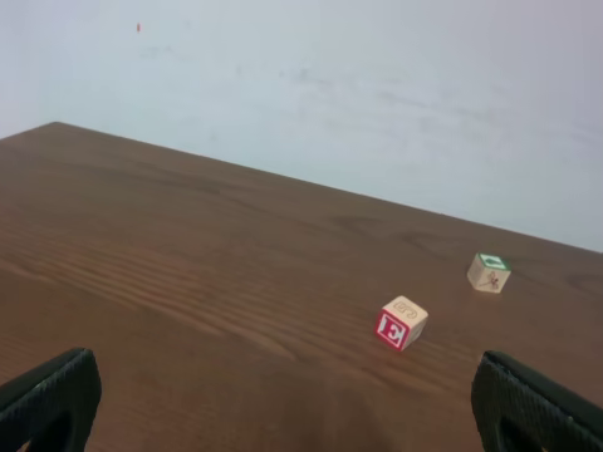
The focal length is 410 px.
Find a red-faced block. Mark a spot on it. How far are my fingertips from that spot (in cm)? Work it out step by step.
Where the fingertips would meet: pixel (278, 370), depth ≈ 9.5 cm
Red-faced block: pixel (401, 319), depth ≈ 33.9 cm
Ahead = object depth - fingertip depth = 33.9 - 9.5 = 24.4 cm
Right of the fingertips ≈ 9.9 cm
Down from the fingertips ≈ 4.4 cm
Distance = √(ahead² + right² + down²) = √(24.4² + 9.9² + 4.4²) = 26.7 cm
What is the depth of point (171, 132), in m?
0.695
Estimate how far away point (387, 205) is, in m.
0.600
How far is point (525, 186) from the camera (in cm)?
58.4
